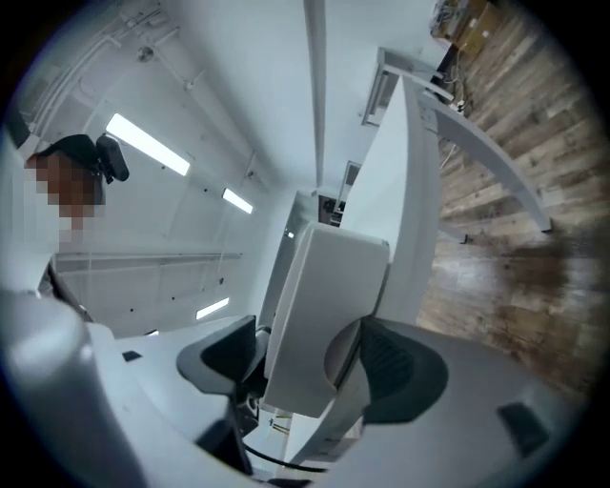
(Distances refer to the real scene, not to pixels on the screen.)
### Let me check the distance from pixel <205, 177> to pixel <244, 289>.
3.55 meters.

### Who is nearer to the camera, pixel <177, 309> or pixel <244, 289>?
Pixel <177, 309>.

### Does the camera see pixel <236, 187> at a greater distance than pixel <205, 177>? Yes or no?
Yes.

### Compute the norm of the vector from pixel <236, 187> to pixel <177, 309>.
3.39 meters.

### What distance separates pixel <275, 201> from pixel <216, 288>?
3.37 meters.

### distance camera pixel <275, 201>
4.59 meters.

### I want to know how far pixel <274, 219> is from the camera.
4.58 meters.

